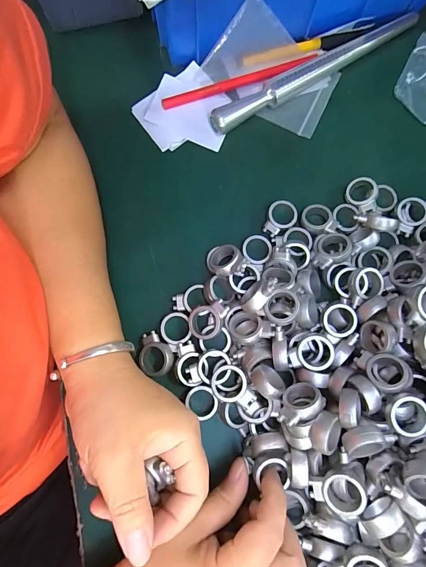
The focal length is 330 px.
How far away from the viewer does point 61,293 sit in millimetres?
208

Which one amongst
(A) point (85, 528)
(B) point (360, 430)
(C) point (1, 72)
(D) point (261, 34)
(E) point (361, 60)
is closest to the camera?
(C) point (1, 72)

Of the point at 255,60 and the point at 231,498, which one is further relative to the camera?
the point at 255,60

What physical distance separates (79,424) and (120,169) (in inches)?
8.34

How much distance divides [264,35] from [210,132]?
3.84 inches

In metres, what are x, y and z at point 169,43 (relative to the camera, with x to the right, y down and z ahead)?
(-0.042, -0.228, 0.313)

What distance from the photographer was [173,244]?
0.936ft

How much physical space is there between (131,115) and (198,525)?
0.334 m

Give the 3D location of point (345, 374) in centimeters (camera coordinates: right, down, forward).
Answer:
(9.5, 6.5, 23.6)

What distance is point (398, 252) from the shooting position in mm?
274

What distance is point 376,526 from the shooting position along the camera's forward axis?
198 mm

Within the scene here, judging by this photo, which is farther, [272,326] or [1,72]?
[272,326]

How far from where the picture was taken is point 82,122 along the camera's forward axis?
291 mm

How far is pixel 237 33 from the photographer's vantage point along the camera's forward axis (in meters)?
0.289

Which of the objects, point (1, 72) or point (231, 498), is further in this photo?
point (231, 498)

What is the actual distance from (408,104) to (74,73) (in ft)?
1.153

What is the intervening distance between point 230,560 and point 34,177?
0.260 meters

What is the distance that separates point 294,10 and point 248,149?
123mm

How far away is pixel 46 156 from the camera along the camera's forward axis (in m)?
0.223

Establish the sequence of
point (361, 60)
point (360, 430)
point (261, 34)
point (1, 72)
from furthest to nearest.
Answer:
point (361, 60)
point (261, 34)
point (360, 430)
point (1, 72)

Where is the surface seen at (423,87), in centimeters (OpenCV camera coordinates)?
(20.3, -18.9, 31.5)

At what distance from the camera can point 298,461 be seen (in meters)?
0.225

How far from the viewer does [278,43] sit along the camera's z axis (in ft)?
1.014
